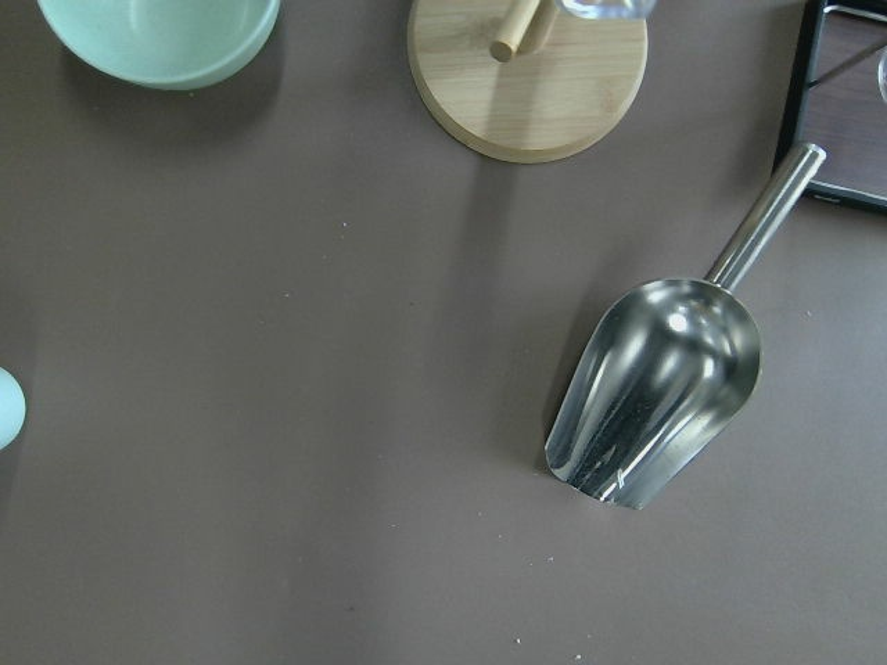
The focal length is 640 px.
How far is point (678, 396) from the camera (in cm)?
38.4
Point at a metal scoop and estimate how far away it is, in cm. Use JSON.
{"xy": [659, 388], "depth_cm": 38.3}
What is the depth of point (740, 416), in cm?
41.0
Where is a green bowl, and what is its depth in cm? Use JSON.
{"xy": [160, 35], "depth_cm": 39.1}
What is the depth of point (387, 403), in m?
0.401
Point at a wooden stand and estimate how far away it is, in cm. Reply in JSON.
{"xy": [534, 83], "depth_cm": 39.4}
